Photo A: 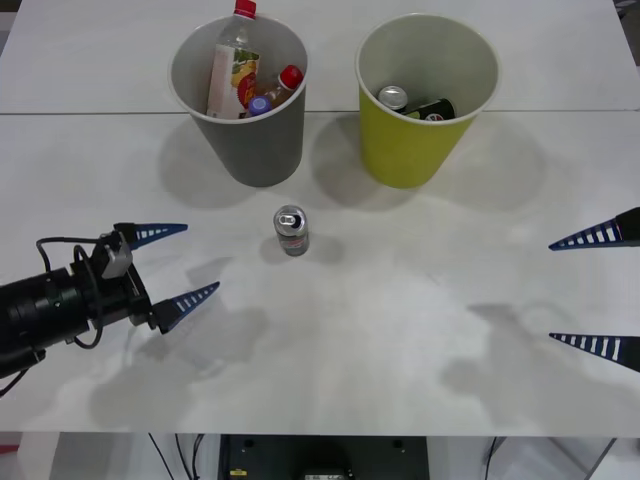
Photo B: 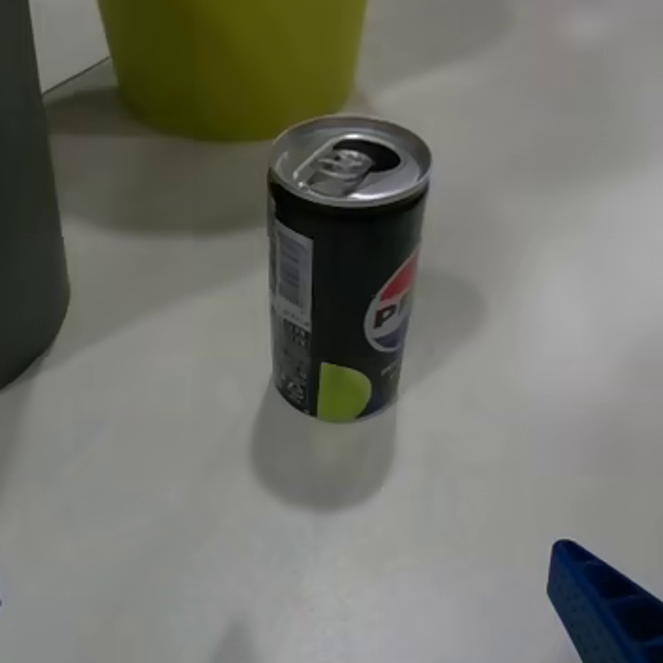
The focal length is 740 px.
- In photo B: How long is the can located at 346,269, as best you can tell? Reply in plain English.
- It comes to about 11.2 centimetres.
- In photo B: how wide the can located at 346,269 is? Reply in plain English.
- Around 5.0 centimetres, I'd say.
